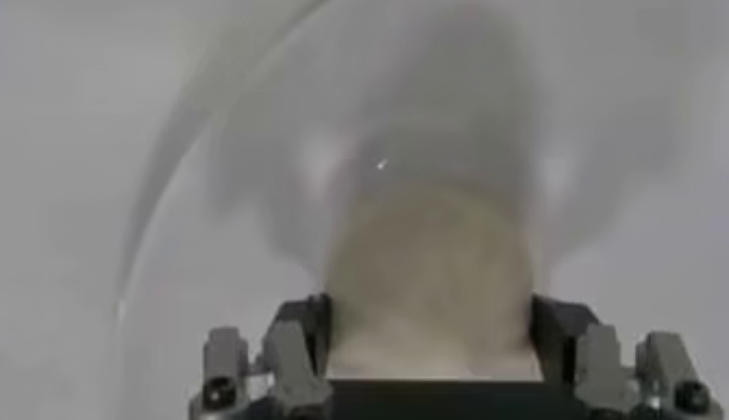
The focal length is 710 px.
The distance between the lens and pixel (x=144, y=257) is 8.7 in.
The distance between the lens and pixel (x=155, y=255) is 8.8 in.
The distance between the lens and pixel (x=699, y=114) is 9.4 in.
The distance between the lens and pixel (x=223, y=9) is 9.6 in.
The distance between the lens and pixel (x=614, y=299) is 9.8 in.
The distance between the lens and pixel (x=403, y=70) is 9.0 in.
